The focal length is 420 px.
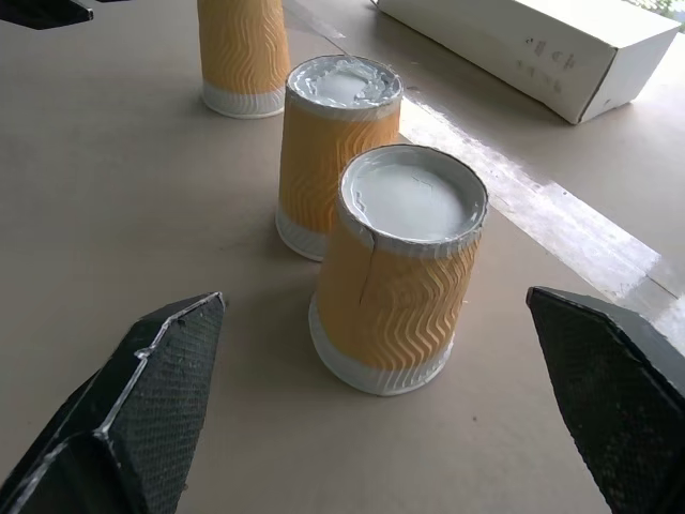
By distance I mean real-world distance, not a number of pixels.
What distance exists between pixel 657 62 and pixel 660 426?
386mm

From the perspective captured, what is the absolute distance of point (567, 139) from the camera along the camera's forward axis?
0.32 m

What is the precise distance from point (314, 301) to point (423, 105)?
21.2cm

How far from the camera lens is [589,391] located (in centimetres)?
7.7

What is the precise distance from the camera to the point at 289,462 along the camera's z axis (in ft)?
0.53

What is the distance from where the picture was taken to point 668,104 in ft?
1.17

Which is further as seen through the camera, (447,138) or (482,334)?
(447,138)

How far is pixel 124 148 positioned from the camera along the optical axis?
0.28m

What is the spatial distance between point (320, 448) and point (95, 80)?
33.8 centimetres

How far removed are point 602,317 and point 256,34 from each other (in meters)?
0.27

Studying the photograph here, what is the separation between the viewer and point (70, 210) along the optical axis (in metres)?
0.24

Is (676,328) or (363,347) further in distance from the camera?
(676,328)

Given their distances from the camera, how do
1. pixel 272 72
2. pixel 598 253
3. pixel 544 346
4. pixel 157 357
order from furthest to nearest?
pixel 272 72 → pixel 598 253 → pixel 544 346 → pixel 157 357

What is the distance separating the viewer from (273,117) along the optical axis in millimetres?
317

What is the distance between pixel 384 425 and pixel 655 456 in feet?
0.39

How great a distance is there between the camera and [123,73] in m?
0.35

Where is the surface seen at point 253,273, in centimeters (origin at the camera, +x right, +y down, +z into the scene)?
(-4.4, 0.8, 22.0)

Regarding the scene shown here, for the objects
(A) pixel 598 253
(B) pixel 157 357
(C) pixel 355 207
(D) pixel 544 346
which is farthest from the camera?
(A) pixel 598 253

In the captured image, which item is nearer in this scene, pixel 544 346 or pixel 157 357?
pixel 157 357

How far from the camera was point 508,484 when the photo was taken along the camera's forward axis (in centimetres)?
15.8

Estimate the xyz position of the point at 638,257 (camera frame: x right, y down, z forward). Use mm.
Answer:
(173, 0, 238)

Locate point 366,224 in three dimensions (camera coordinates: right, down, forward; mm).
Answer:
(10, -11, 138)

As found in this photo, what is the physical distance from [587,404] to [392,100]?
0.14m
